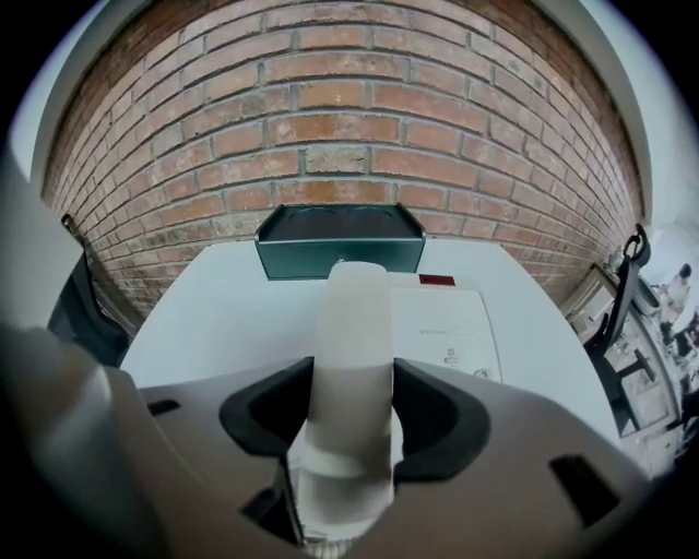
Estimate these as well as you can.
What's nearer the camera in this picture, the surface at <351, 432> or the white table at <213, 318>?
surface at <351, 432>
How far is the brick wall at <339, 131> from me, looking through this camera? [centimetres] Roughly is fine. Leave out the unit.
23
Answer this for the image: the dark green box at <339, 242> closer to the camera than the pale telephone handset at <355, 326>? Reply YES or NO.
NO
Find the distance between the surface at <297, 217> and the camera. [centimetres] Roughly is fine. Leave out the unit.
28
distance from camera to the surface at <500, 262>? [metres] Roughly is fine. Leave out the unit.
0.32
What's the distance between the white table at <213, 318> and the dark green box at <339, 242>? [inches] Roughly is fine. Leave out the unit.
9
